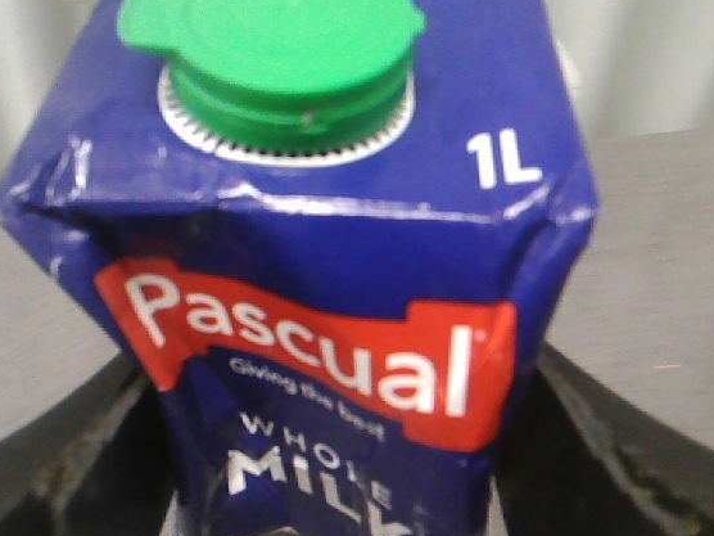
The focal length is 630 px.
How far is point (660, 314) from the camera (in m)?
0.38
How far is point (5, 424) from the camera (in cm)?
31.2
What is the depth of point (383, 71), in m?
0.06
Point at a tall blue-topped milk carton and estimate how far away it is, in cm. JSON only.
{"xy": [303, 268], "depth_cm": 6.5}
